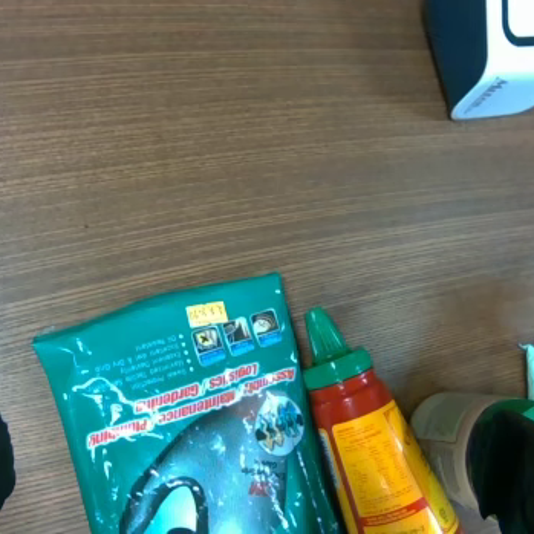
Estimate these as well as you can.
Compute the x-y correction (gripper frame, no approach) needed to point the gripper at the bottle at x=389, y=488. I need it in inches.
right by 2.9 inches / down by 5.7 inches
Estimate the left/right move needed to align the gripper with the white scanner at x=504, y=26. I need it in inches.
right by 6.5 inches
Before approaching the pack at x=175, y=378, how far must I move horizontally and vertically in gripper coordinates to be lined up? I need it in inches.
left by 1.5 inches / down by 3.9 inches
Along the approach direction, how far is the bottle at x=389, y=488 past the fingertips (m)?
0.106 metres
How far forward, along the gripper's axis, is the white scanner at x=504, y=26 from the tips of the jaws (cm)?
28.1 centimetres
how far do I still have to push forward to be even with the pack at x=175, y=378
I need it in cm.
13.7 centimetres
